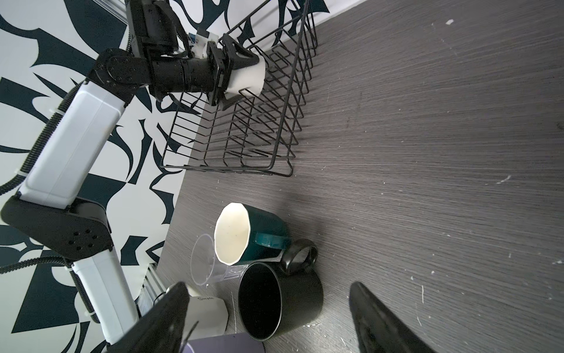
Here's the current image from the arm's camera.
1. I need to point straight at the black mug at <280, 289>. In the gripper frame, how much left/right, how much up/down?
right: 10 millimeters / down: 126 millimeters
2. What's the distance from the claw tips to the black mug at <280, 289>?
155 millimeters
